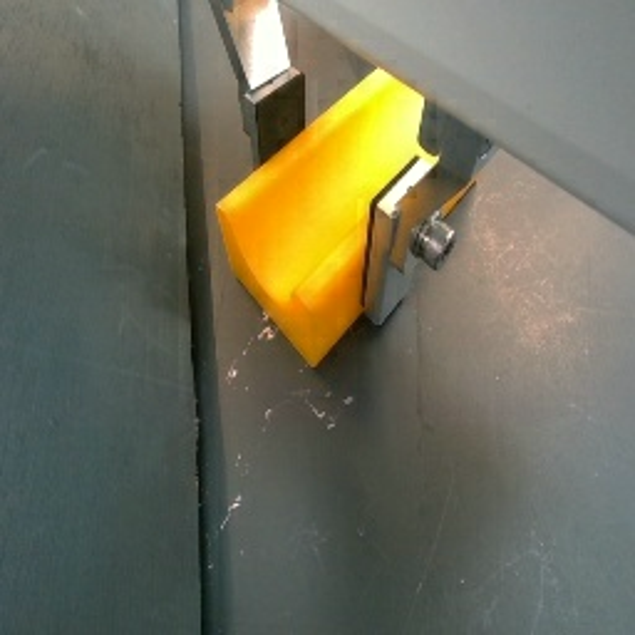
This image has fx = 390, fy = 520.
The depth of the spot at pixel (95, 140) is 14.0 cm.
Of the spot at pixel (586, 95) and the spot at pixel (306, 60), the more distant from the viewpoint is the spot at pixel (306, 60).
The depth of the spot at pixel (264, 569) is 10.8 cm.
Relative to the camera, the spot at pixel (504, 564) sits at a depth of 10.4 cm.
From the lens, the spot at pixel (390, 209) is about 10.0 cm away.
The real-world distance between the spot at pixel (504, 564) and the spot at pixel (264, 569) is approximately 6.6 cm.
